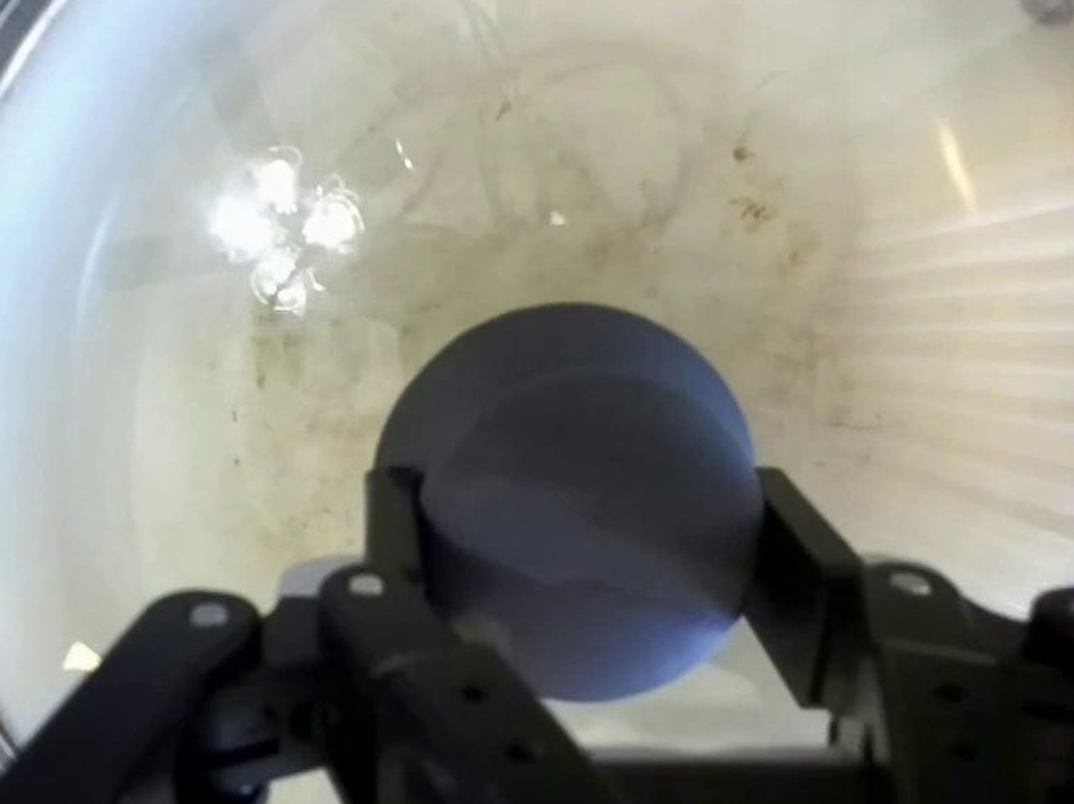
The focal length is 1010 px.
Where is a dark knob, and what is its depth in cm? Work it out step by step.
Pixel: (568, 354)
Edge pixels: (506, 315), (665, 682)
Span in the image = sqrt((665 - 506)^2 + (682 - 315)^2) = 400 px
Physical span ≈ 6.3 cm
Depth = focal length * physical span / span in the image = 1010 * 6.3 / 400 = 15.9 cm
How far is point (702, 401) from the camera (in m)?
0.155
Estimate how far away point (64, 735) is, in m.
0.096
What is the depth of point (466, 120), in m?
0.256
